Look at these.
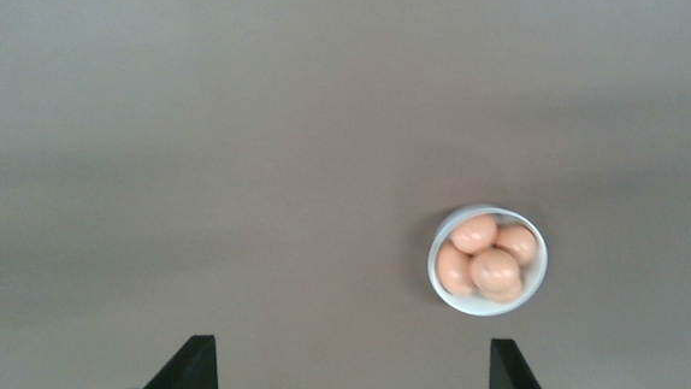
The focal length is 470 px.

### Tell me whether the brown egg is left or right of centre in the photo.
Right.

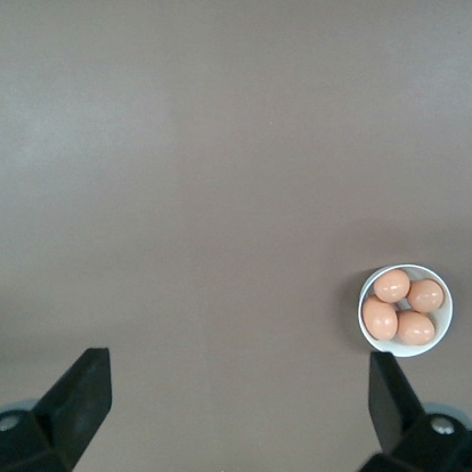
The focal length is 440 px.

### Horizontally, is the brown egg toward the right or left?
Right.

